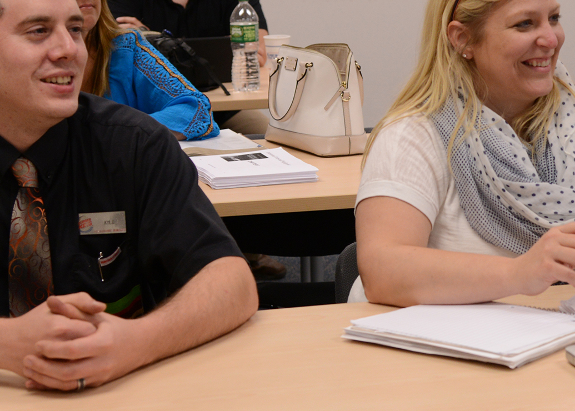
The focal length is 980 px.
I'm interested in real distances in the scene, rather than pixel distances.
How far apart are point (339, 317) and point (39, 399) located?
495 mm

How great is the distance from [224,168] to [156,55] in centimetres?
63

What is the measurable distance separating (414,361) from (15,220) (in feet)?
2.16

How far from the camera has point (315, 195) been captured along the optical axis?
2226mm

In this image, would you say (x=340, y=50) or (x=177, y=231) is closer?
(x=177, y=231)

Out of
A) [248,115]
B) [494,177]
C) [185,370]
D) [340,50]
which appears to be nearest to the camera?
[185,370]

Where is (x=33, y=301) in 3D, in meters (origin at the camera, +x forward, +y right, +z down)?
(1.55, -0.40, 0.15)

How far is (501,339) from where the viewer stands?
1360mm

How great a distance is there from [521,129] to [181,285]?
735mm

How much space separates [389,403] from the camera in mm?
1215

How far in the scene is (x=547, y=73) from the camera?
1772 millimetres

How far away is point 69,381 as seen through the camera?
124cm

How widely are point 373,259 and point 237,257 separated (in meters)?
0.22

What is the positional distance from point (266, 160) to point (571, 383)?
1316 mm

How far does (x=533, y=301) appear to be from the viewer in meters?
1.59

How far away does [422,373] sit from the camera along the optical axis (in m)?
1.30

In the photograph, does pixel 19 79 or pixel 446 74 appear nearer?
pixel 19 79

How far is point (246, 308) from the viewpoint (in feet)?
4.91

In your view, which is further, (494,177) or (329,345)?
(494,177)

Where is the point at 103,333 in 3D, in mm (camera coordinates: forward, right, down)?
(1262, -236, 164)

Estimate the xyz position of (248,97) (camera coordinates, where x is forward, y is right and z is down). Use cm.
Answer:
(335, -13, -37)

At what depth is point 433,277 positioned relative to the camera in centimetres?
153

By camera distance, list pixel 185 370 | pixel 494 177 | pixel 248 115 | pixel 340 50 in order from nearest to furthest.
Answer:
pixel 185 370 → pixel 494 177 → pixel 340 50 → pixel 248 115
